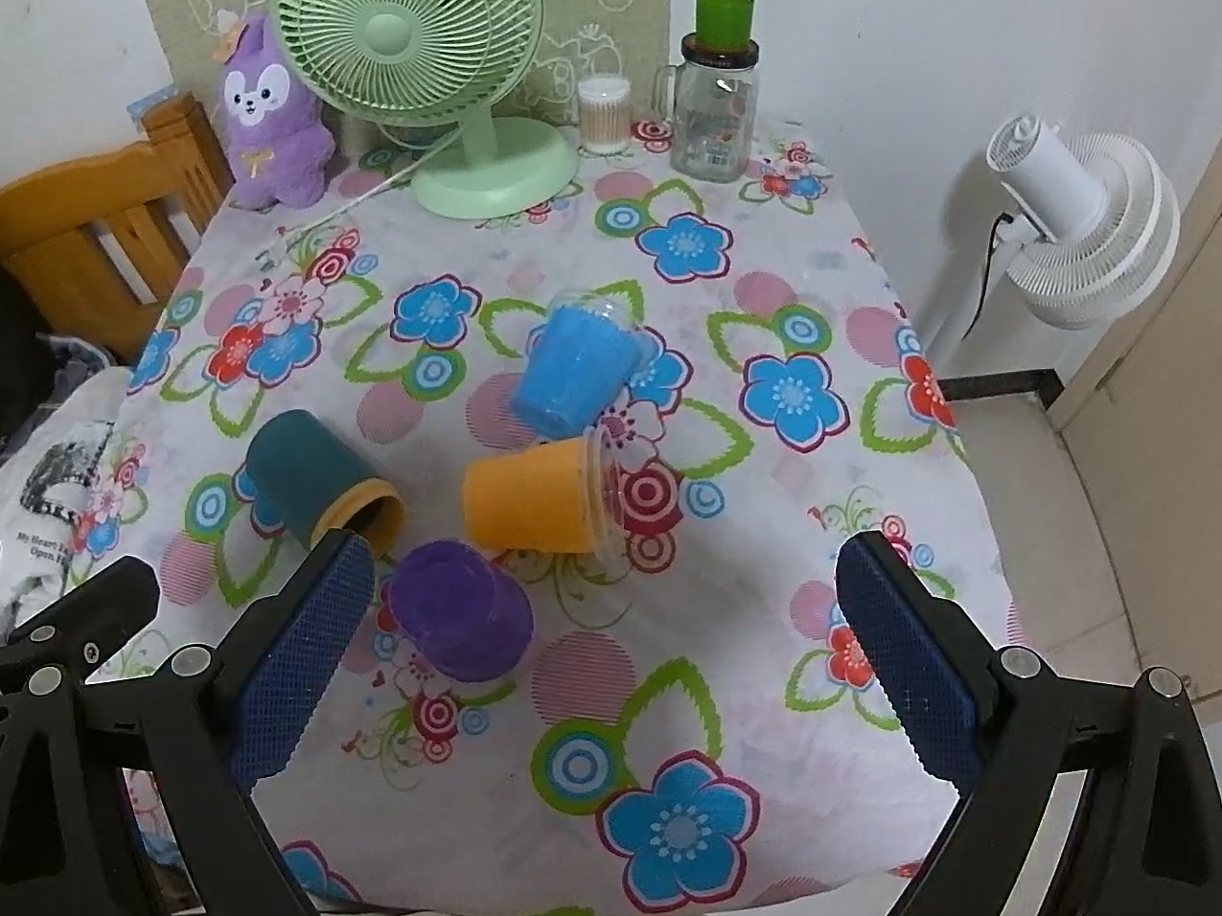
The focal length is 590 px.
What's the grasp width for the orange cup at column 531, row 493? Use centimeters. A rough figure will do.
For the orange cup at column 531, row 493, the width is 6 cm.

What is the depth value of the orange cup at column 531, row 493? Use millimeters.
From the viewpoint of this photo, the orange cup at column 531, row 493 is 309 mm away.

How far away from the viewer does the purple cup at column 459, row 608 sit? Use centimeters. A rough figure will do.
The depth of the purple cup at column 459, row 608 is 25 cm.

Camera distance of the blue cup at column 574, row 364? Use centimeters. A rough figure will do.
The blue cup at column 574, row 364 has a depth from the camera of 37 cm.

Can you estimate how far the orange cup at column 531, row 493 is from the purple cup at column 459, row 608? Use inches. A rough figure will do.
The distance separating the purple cup at column 459, row 608 and the orange cup at column 531, row 493 is roughly 3 in.

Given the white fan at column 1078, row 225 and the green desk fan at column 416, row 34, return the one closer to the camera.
Comparing the white fan at column 1078, row 225 with the green desk fan at column 416, row 34, the nearer to the camera is the green desk fan.

